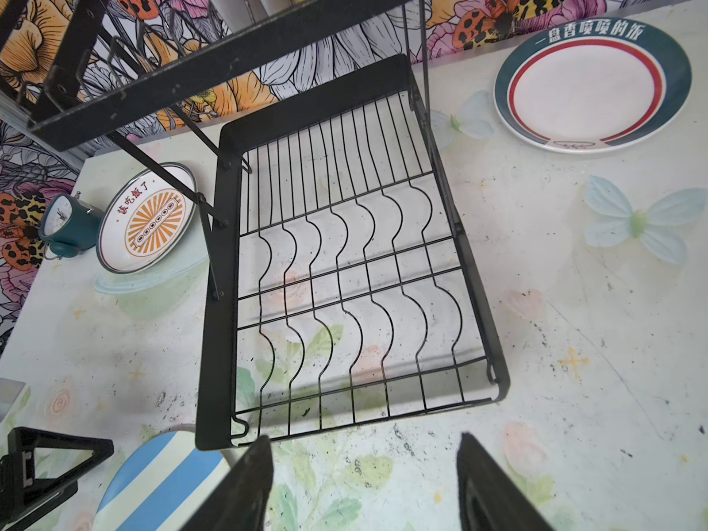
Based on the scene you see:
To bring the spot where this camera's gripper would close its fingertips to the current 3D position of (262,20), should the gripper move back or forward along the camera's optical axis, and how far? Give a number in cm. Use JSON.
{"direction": "forward", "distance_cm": 7.8}

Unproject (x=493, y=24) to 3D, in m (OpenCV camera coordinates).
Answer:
(0.211, -0.338, 0.458)

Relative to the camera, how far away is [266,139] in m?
0.476

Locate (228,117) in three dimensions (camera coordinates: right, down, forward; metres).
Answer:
(-0.245, -0.270, 0.608)

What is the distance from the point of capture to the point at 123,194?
21.81 inches

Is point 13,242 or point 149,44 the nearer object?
point 149,44

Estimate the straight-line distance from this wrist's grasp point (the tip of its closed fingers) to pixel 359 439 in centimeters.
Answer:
23.5

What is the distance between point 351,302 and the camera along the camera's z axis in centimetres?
35.1

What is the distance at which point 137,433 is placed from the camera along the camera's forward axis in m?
0.381

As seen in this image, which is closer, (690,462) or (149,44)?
(690,462)

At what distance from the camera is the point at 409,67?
0.383 m

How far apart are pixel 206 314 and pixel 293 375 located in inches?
4.52

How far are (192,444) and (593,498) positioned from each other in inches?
16.15

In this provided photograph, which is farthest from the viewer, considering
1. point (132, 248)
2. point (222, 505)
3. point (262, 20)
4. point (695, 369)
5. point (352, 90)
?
point (132, 248)

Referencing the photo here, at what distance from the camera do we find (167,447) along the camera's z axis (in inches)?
14.16

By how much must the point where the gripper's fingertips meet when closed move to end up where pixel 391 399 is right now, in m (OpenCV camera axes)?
(0.037, 0.074, 0.207)

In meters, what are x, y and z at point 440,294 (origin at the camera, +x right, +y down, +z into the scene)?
(0.096, 0.032, 0.327)

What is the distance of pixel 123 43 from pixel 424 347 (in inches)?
25.43

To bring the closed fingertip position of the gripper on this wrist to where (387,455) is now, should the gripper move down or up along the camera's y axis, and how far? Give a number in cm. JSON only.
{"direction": "down", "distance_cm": 12.1}

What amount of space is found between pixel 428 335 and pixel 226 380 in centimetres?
22.7

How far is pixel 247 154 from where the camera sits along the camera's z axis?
49.8 cm

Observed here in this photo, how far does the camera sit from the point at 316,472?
0.298m

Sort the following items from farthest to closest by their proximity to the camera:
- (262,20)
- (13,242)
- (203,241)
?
(13,242) > (203,241) > (262,20)

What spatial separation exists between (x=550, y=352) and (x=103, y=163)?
33.81 inches

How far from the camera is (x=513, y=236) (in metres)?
0.331

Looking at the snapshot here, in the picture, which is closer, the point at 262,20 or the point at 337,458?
the point at 262,20

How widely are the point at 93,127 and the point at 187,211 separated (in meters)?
0.319
